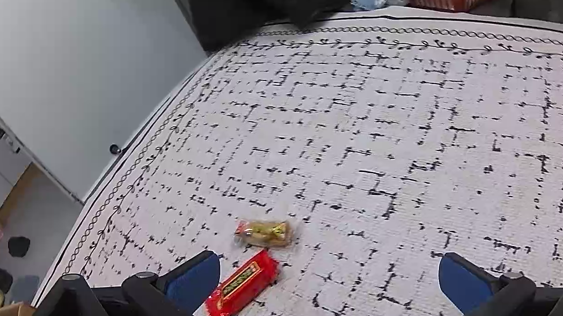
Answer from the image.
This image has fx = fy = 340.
Question: Which is closer: the patterned cloth, the red wrapped bar?
Answer: the red wrapped bar

